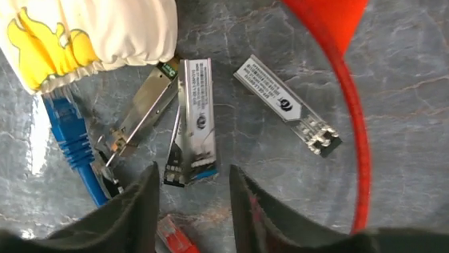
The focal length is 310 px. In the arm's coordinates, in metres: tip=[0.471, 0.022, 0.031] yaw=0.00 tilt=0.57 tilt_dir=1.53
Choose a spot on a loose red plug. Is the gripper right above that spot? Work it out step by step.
Loose red plug: at (184, 244)
Where the gripper would land: (195, 169)
Gap right in the picture ≈ -0.006 m
Gap up in the picture ≈ -0.051 m
Picture right, in the arm's axes = (cos(yaw), sin(yaw)) = (cos(0.00), sin(0.00)) = (1.000, 0.000)
Picture up, in the arm's axes = (-sin(yaw), cos(yaw)) = (0.000, 1.000)
Move = gap right · picture right + gap up · picture up = -0.006 · (1.000, 0.000) + (-0.051) · (0.000, 1.000) = (-0.006, -0.051) m
Goal = tip + move = (0.471, 0.022) + (-0.006, -0.051) = (0.465, -0.029) m
Length of the move = √((-0.006)² + (-0.051)²) = 0.051 m
Lined up (within 0.02 m)? 0.051 ≥ 0.02, so no
